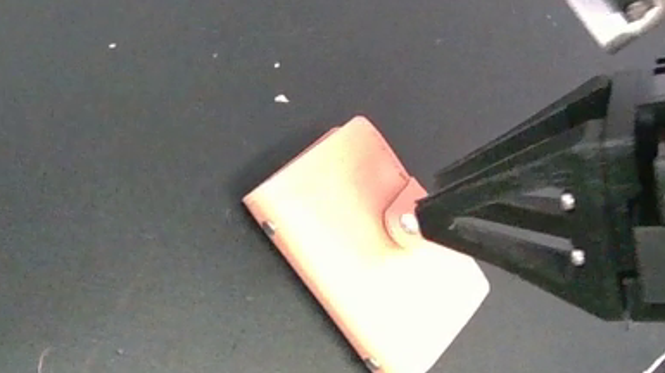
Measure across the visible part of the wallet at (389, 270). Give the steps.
Physical size ≈ 10.8 cm
Opposite edges: (300, 153), (447, 345)
Size in pixels = √((447 − 300)² + (345 − 153)²) = 242 px
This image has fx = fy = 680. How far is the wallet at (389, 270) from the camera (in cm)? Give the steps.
Distance from the camera = focal length × physical size / size in pixels = 680 × 10.8 / 242 = 30.3 cm
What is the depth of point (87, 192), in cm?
25.6
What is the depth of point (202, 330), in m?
0.26
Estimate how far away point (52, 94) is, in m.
0.26
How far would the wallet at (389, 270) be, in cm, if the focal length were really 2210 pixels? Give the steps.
Distance from the camera = focal length × physical size / size in pixels = 2210 × 10.8 / 242 = 98.6 cm
